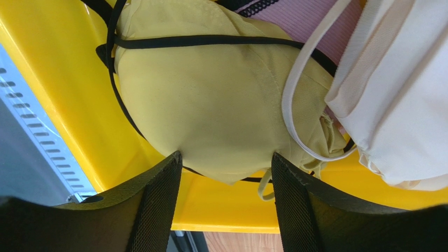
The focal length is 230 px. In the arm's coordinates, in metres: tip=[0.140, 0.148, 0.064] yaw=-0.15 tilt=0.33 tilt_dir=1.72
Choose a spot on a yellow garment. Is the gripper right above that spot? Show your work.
Yellow garment: pixel (210, 105)
Where the gripper would land: (225, 157)
Gap right in the picture ~ -0.008 m
Gap up in the picture ~ 0.036 m
Picture right, in the arm's axes = (cos(yaw), sin(yaw)) = (cos(-0.15), sin(-0.15)) = (0.989, -0.149)
Picture up, in the arm's axes = (-sin(yaw), cos(yaw)) = (0.149, 0.989)
Move = gap right * picture right + gap up * picture up = -0.008 * (0.989, -0.149) + 0.036 * (0.149, 0.989) = (-0.003, 0.037) m
Goal = tip + move = (0.140, 0.148) + (-0.003, 0.037) = (0.137, 0.185) m
Length of the move = sqrt((-0.003)**2 + 0.037**2) = 0.037 m
Lined up (within 0.02 m)? 0.037 >= 0.02, so no
